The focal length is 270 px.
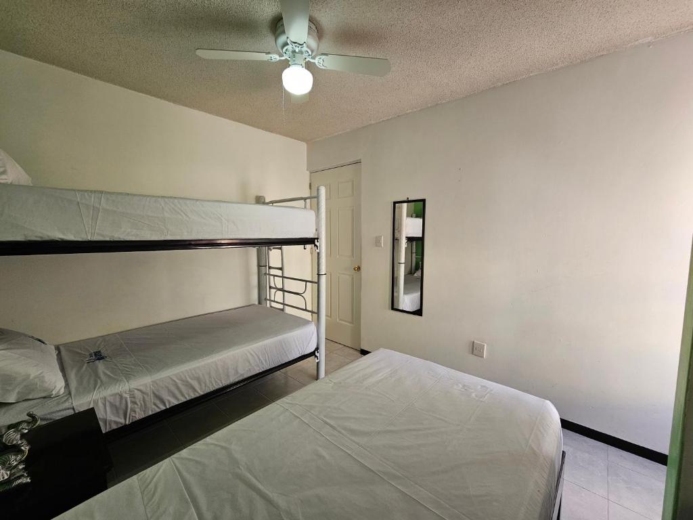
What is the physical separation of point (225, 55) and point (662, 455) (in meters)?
3.36

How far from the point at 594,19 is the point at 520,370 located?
7.23 feet

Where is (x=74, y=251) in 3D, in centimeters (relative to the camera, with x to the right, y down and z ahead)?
(-132, -4, 133)

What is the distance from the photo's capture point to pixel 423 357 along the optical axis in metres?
2.62

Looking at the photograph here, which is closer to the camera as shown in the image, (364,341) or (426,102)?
(426,102)

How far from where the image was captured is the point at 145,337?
2.08 meters

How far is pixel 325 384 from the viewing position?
145cm

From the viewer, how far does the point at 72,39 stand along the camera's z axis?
1627mm

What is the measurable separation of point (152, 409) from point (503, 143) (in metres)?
2.92

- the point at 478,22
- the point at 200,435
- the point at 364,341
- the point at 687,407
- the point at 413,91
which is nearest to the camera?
the point at 687,407

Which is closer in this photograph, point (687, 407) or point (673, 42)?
point (687, 407)

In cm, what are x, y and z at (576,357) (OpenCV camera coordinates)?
(158, 67, 188)

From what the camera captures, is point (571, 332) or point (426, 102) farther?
point (426, 102)

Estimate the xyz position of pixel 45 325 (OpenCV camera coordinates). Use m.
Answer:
(-2.13, 0.46, 1.94)

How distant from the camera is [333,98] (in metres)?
2.31

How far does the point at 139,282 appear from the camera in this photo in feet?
7.66

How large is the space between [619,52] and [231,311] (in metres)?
3.52

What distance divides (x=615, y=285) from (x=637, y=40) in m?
1.45

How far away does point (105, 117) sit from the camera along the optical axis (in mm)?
2125

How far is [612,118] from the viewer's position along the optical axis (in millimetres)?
1705

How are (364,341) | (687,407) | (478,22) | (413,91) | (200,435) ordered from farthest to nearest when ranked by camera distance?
(364,341), (413,91), (200,435), (478,22), (687,407)

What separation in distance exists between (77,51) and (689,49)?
3.59 meters

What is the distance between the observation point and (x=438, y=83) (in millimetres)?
2086
